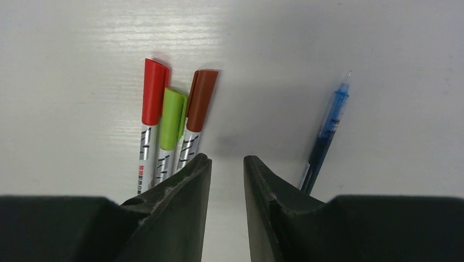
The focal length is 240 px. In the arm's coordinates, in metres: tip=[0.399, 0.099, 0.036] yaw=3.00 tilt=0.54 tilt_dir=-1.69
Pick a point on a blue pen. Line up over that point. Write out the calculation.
Blue pen: at (319, 150)
Spot straight below the gripper: (227, 145)
Offset right in the picture ≈ 0.065 m
Offset up in the picture ≈ 0.000 m
Picture right, in the arm's axes = (cos(yaw), sin(yaw)) = (cos(3.00), sin(3.00)) = (-0.990, 0.141)
Picture up, in the arm's axes = (-sin(yaw), cos(yaw)) = (-0.141, -0.990)
Move = offset right × picture right + offset up × picture up = 0.065 × (-0.990, 0.141) + 0.000 × (-0.141, -0.990) = (-0.064, 0.009) m
Goal = tip + move = (0.399, 0.099) + (-0.064, 0.009) = (0.335, 0.108) m
Length of the move = √((-0.064)² + 0.009²) = 0.065 m
Lined up before the move (within 0.02 m)? 0.065 ≥ 0.02, so no
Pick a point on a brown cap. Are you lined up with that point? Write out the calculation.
Brown cap: at (205, 76)
Spot straight below the gripper: (227, 145)
Offset right in the picture ≈ -0.013 m
Offset up in the picture ≈ 0.050 m
Picture right, in the arm's axes = (cos(yaw), sin(yaw)) = (cos(3.00), sin(3.00)) = (-0.990, 0.141)
Picture up, in the arm's axes = (-sin(yaw), cos(yaw)) = (-0.141, -0.990)
Move = offset right × picture right + offset up × picture up = -0.013 × (-0.990, 0.141) + 0.050 × (-0.141, -0.990) = (0.006, -0.051) m
Goal = tip + move = (0.399, 0.099) + (0.006, -0.051) = (0.405, 0.048) m
Length of the move = √(0.006² + (-0.051)²) = 0.051 m
Lined up (within 0.02 m)? 0.051 ≥ 0.02, so no
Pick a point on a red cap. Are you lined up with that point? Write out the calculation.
Red cap: at (157, 70)
Spot straight below the gripper: (227, 145)
Offset right in the picture ≈ -0.042 m
Offset up in the picture ≈ 0.054 m
Picture right, in the arm's axes = (cos(yaw), sin(yaw)) = (cos(3.00), sin(3.00)) = (-0.990, 0.141)
Picture up, in the arm's axes = (-sin(yaw), cos(yaw)) = (-0.141, -0.990)
Move = offset right × picture right + offset up × picture up = -0.042 × (-0.990, 0.141) + 0.054 × (-0.141, -0.990) = (0.034, -0.059) m
Goal = tip + move = (0.399, 0.099) + (0.034, -0.059) = (0.433, 0.040) m
Length of the move = √(0.034² + (-0.059)²) = 0.068 m
Lined up (within 0.02 m)? 0.068 ≥ 0.02, so no
